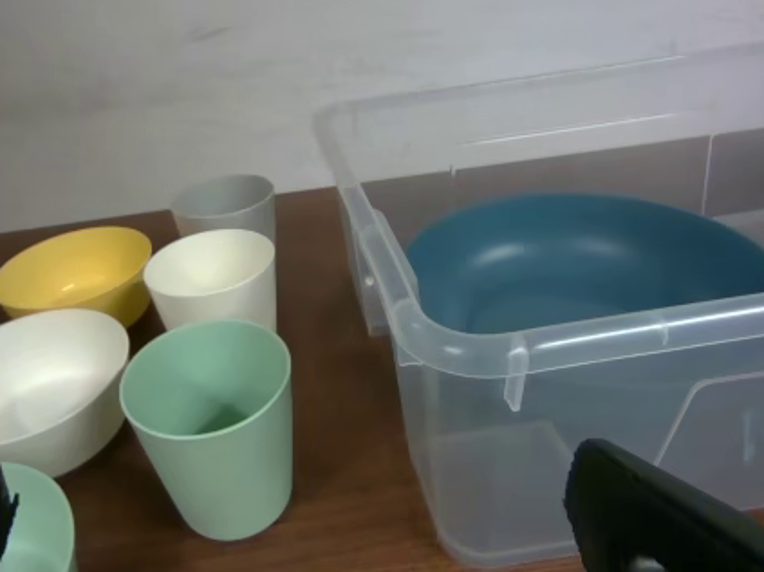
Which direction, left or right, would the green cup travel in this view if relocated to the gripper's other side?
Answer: right
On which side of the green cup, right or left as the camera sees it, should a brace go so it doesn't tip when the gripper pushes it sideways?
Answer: left
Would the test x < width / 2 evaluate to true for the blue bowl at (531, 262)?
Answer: no
